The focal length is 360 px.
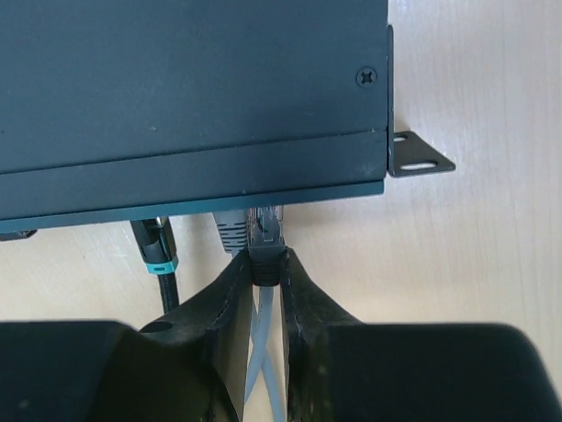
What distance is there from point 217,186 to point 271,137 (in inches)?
0.92

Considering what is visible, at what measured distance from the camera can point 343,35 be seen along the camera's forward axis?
98 mm

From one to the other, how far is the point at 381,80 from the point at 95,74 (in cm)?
8.1

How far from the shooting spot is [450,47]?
5.46 inches

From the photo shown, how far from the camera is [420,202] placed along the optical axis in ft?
0.55

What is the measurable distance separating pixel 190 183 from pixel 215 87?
0.03m

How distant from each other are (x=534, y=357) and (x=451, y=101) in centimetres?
13.7

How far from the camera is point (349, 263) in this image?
0.592ft

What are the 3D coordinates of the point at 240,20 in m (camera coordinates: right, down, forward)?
(-0.011, -0.051, 0.096)

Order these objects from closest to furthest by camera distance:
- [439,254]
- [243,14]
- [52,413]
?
[52,413]
[243,14]
[439,254]

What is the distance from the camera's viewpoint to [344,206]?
167 mm

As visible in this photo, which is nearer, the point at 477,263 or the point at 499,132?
the point at 499,132

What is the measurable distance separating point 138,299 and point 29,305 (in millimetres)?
60

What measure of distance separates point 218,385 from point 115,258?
138 millimetres

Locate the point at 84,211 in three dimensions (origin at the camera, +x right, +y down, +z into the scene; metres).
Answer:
(-0.065, 0.000, 0.120)

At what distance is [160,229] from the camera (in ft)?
0.44

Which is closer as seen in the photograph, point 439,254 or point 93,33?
point 93,33

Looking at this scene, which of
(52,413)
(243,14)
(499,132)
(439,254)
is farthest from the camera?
(439,254)

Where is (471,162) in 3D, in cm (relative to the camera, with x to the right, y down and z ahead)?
(8.3, -2.1, 15.8)

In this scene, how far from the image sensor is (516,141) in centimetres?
15.4

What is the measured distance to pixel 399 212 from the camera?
0.553ft

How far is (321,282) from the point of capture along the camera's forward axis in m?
0.18

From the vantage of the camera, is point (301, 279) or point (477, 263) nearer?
point (301, 279)
